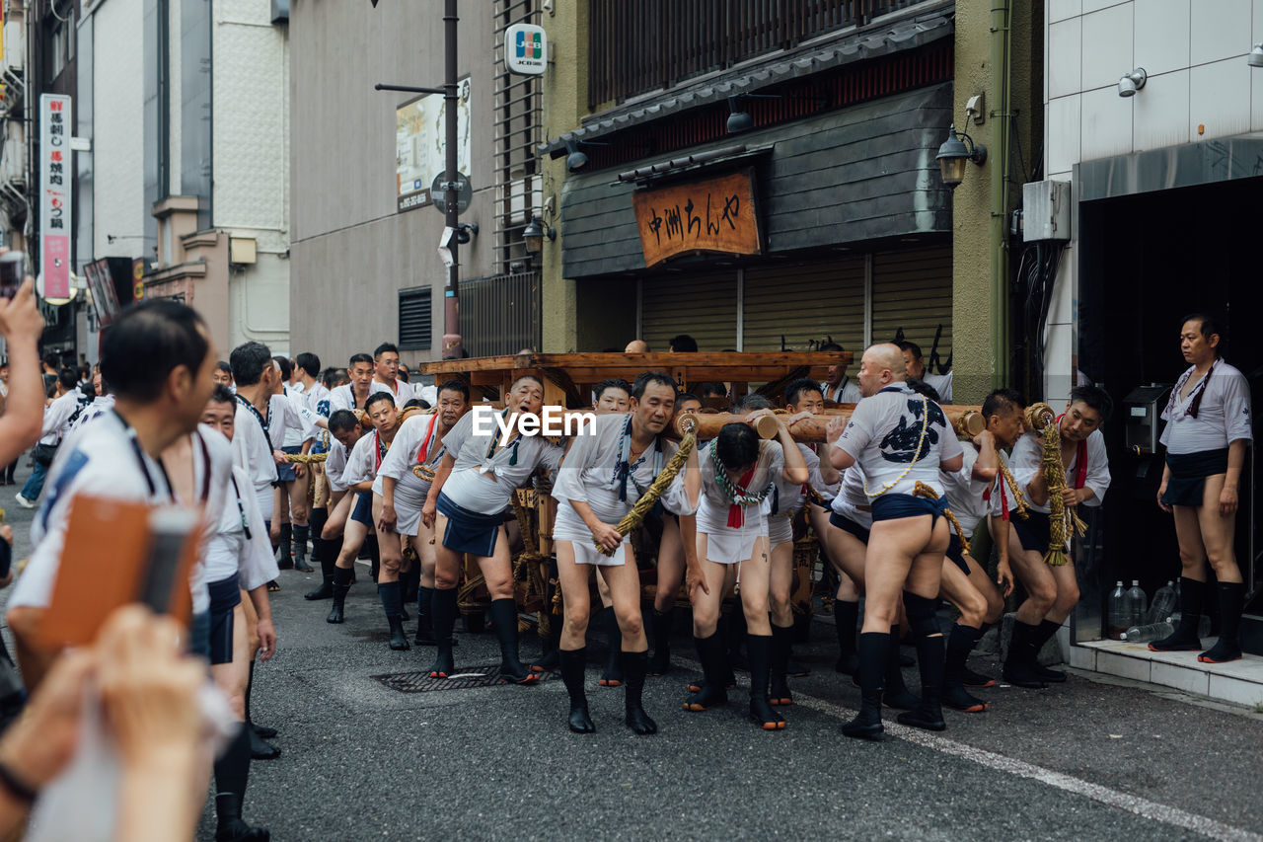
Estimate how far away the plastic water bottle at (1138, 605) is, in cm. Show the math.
Endpoints: (1135, 580), (1139, 625)
Actual size ≈ 30.4 cm
Apparent size = √((1139 - 1135)² + (625 - 580)²) = 45 px
Focal length ≈ 1250 px
Distance from the camera = focal length · actual size / apparent size = 1250 · 30.4 / 45 = 844.4 cm
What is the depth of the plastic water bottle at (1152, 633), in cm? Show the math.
Endpoints: (1124, 636), (1174, 628)
Actual size ≈ 33.6 cm
Apparent size = √((1174 - 1124)² + (636 - 628)²) = 51 px
Distance from the camera = focal length · actual size / apparent size = 1250 · 33.6 / 51 = 823.5 cm
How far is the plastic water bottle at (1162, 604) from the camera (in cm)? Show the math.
Endpoints: (1171, 580), (1156, 623)
Actual size ≈ 30.6 cm
Apparent size = √((1171 - 1156)² + (623 - 580)²) = 46 px
Distance from the camera = focal length · actual size / apparent size = 1250 · 30.6 / 46 = 831.5 cm
